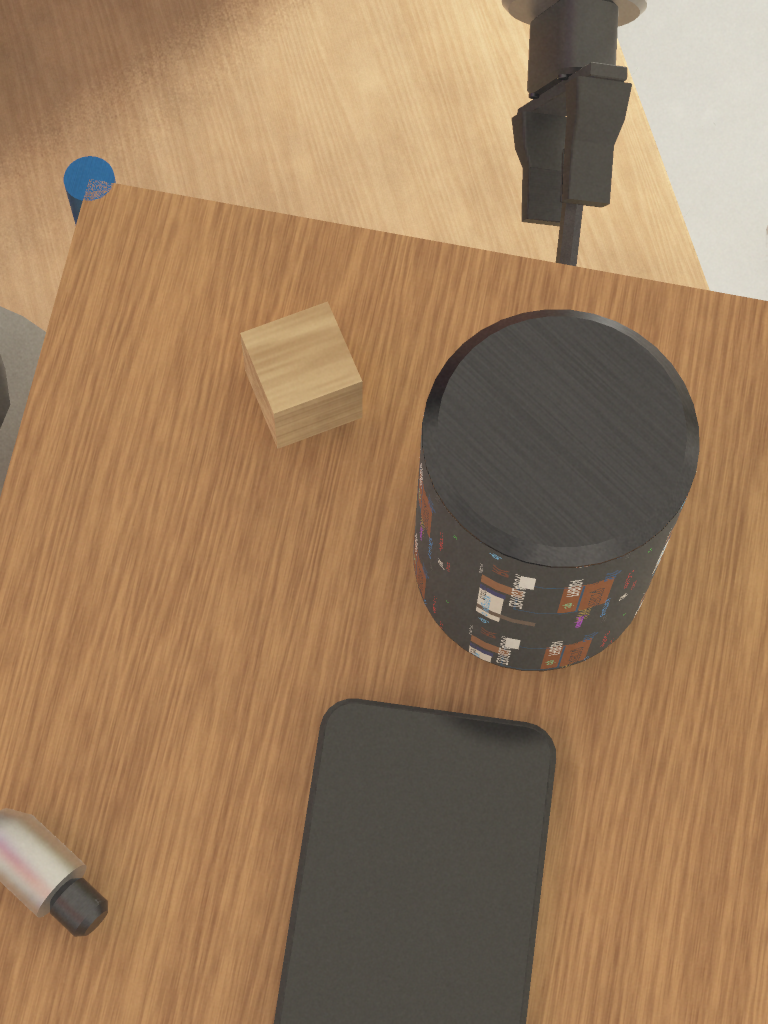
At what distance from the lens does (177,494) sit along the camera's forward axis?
25.69 inches

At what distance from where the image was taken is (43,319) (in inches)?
45.53

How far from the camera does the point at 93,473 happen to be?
655 millimetres

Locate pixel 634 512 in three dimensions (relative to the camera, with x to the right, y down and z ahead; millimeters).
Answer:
(65, 0, 535)

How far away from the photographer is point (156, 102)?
1205 millimetres

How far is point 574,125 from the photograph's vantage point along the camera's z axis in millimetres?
868

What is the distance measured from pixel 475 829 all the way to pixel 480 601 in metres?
0.074

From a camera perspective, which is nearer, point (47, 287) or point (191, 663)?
point (191, 663)

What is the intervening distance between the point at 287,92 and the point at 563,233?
1.205ft

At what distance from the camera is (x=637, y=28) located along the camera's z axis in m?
2.126

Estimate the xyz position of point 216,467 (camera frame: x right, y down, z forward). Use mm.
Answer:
(-54, -14, 656)

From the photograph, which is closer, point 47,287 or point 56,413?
point 56,413

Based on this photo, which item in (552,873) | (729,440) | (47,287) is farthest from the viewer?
(47,287)

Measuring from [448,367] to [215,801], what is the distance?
0.159 meters

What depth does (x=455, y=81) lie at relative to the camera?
3.974 feet

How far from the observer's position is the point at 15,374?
0.951 metres

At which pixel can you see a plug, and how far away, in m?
(47, 874), 0.591 m

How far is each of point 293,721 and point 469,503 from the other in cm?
12.4
